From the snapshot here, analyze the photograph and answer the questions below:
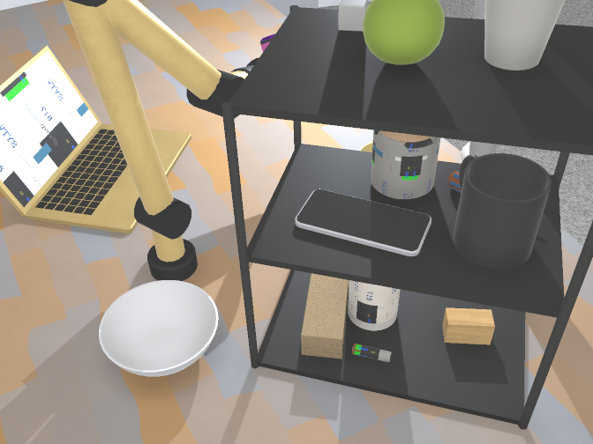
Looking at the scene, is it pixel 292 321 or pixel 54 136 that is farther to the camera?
pixel 54 136

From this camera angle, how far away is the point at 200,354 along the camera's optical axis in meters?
0.820

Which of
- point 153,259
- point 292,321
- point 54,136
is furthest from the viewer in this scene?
point 54,136

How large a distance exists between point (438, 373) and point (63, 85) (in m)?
0.901

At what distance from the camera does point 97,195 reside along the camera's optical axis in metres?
1.136

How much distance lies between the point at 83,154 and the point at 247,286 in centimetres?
64.2

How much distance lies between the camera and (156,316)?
0.916 m

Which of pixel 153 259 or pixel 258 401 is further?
pixel 153 259

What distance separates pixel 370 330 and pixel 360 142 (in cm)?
48.6

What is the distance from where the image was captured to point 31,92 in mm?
1170

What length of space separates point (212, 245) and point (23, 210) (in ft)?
1.153

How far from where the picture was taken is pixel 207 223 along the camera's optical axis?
1.089 m

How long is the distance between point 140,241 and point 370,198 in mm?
441

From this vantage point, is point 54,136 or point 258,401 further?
point 54,136

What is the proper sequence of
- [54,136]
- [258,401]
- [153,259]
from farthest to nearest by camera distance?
[54,136]
[153,259]
[258,401]

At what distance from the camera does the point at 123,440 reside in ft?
2.554

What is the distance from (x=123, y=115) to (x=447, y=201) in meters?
0.412

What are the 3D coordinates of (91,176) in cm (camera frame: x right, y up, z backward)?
(-38.6, 8.6, -118.0)

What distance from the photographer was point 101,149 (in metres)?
1.252

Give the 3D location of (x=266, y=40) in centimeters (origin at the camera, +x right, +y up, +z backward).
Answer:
(-4.8, 29.6, -103.9)

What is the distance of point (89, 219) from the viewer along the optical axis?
1.085 m

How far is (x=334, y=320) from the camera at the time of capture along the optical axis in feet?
2.798

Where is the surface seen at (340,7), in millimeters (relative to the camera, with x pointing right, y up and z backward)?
(48, 234, -698)
